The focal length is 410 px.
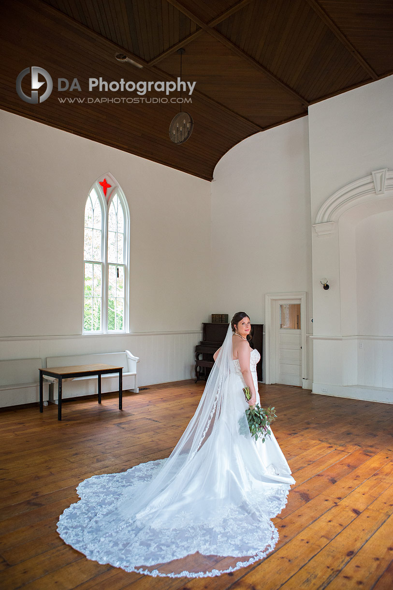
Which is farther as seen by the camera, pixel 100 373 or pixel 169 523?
pixel 100 373

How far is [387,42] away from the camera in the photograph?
20.9 ft

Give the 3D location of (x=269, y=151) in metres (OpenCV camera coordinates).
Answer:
(1.73, -3.39, 9.64)

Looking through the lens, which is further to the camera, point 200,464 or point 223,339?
point 223,339

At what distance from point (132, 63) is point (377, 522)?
7.06m

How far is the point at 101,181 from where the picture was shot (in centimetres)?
850

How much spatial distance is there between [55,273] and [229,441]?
17.3 ft

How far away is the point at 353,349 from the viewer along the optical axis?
26.8 ft

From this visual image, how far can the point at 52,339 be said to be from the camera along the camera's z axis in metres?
7.59

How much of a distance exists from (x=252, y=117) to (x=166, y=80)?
96.9 inches

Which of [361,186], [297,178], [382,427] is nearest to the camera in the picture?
[382,427]

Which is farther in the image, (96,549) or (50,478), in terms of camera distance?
(50,478)

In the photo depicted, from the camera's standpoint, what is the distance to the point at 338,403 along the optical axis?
734cm

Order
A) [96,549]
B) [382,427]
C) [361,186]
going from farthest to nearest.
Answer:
[361,186], [382,427], [96,549]

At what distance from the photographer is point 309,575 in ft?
8.07

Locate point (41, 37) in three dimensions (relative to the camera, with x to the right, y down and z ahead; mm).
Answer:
(-2267, -3760, 5977)

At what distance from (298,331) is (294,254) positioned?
5.66ft

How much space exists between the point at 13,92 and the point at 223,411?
20.8ft

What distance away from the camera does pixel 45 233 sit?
24.8 ft

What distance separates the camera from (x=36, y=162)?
7477mm

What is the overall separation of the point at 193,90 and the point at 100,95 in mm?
1732

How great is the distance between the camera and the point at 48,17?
564cm

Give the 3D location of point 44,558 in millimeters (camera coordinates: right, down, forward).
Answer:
(-979, 1698, 2639)
